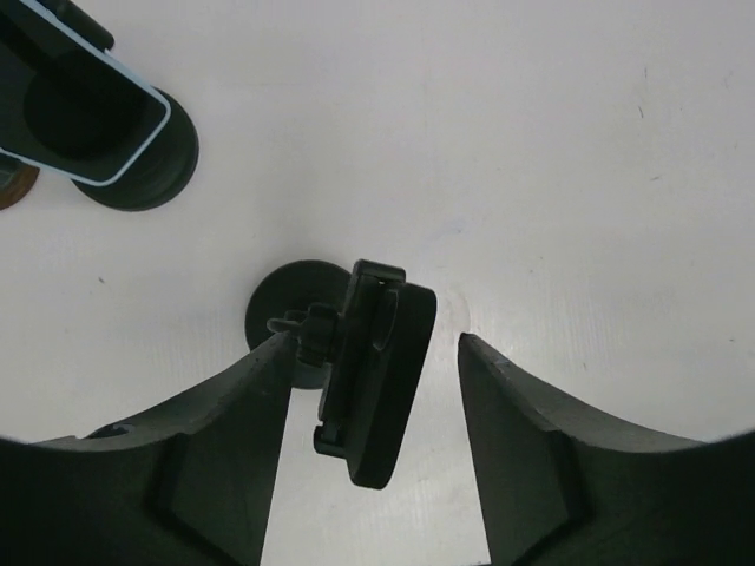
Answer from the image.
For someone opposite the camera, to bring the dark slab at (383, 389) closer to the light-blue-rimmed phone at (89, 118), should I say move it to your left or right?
right

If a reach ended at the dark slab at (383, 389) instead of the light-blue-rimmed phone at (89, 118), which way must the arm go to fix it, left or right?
left

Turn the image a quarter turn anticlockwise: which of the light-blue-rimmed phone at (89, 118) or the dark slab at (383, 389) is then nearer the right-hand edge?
the dark slab

